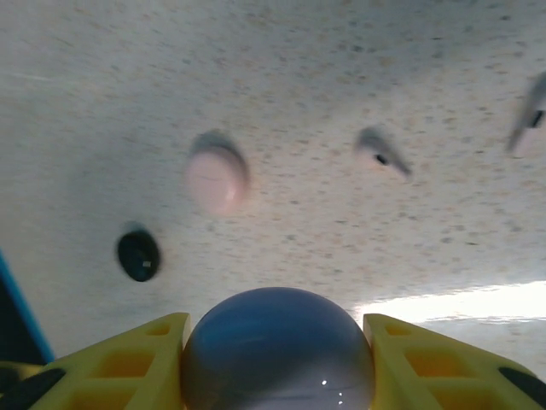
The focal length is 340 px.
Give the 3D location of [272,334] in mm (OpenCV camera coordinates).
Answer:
(0, 27, 72)

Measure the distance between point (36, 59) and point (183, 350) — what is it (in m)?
0.37

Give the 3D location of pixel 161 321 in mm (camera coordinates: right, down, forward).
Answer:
(-29, 29, 85)

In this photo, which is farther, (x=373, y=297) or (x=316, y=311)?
(x=373, y=297)

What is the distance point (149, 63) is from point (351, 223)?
191 millimetres

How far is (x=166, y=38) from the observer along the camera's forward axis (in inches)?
9.33

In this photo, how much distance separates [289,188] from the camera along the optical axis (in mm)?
222

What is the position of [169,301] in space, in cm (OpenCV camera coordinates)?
(-10.4, 9.1, 32.9)

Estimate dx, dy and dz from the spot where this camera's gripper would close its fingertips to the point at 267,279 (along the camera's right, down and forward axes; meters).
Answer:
(-0.007, 0.020, 0.162)

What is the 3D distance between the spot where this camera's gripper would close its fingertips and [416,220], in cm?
12.5

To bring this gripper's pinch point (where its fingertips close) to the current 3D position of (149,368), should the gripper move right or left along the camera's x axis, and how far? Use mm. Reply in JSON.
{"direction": "left", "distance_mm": 25}

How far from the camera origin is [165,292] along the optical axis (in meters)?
0.33

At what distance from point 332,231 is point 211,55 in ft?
0.47

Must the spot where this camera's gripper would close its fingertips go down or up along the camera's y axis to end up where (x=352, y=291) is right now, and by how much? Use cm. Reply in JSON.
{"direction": "down", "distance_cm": 2.0}

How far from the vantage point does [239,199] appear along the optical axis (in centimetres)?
22.9

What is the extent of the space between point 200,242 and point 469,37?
227 mm

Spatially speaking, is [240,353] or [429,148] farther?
[429,148]

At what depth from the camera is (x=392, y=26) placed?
0.17 meters

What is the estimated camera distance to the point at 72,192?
1.189 ft

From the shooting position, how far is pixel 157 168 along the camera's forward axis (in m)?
0.28

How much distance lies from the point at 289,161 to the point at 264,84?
2.00 inches

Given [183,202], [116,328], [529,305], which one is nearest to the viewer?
[529,305]

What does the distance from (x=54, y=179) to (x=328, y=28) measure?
0.35m

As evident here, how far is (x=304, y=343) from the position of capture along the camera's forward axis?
72 millimetres

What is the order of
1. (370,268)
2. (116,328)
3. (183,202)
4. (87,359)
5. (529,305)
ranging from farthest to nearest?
(116,328) > (183,202) > (370,268) > (529,305) > (87,359)

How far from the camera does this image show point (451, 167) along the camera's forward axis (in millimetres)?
170
